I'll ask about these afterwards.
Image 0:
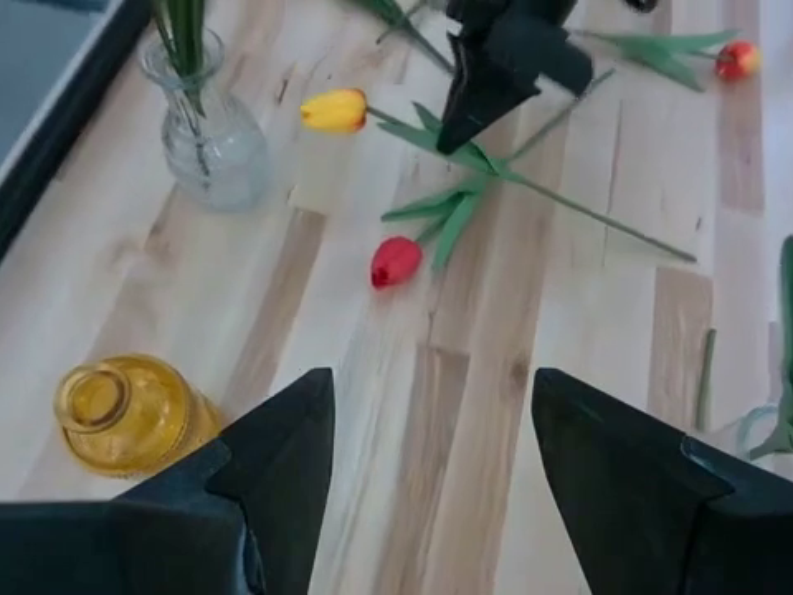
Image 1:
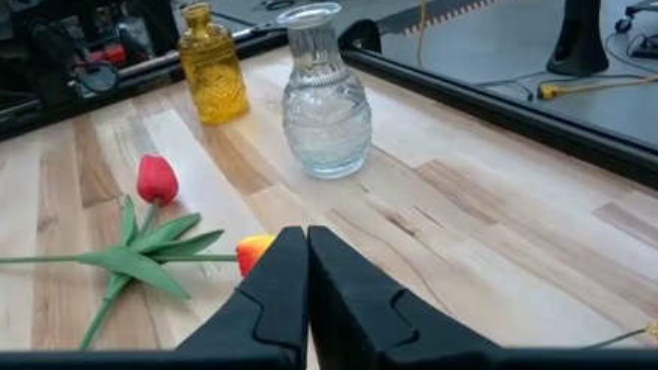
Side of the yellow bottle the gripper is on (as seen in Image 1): right
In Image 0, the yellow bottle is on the left.
